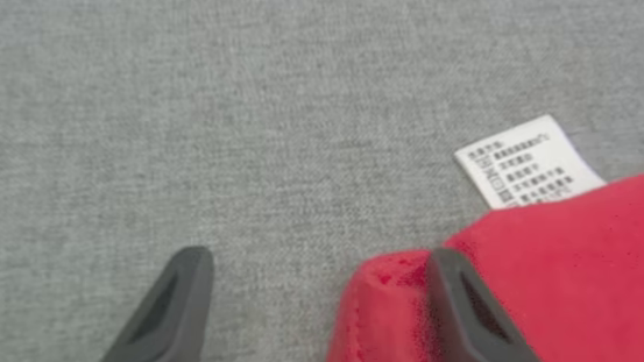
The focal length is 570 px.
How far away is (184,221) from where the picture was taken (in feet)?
0.396

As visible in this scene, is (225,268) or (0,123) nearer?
(225,268)

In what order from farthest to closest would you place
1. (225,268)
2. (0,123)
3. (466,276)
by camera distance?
(0,123) > (225,268) > (466,276)

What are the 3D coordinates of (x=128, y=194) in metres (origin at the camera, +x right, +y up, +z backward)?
(-0.042, -0.003, -0.124)

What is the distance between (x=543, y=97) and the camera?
13.7 centimetres

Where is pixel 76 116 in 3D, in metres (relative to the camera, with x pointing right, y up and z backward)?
(-0.058, 0.015, -0.136)

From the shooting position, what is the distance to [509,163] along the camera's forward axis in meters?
0.127

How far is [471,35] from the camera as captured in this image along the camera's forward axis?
0.148 m

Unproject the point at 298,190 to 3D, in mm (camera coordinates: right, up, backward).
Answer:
(-5, -2, -124)

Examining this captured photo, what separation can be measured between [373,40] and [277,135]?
38 mm

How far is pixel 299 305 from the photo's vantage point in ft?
0.363

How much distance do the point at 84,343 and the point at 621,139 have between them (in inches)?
4.88

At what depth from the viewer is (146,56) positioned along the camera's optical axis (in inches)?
5.74

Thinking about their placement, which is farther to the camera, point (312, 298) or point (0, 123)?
point (0, 123)

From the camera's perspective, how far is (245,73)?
0.142 m

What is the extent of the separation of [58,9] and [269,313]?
0.104 metres

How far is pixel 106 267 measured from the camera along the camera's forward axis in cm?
11.6

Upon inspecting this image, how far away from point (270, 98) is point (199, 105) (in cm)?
1.7

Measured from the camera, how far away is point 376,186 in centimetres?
12.4

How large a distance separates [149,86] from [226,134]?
24 mm

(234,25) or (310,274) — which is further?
(234,25)

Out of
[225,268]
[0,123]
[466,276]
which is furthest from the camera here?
[0,123]

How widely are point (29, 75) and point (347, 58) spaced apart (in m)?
0.079
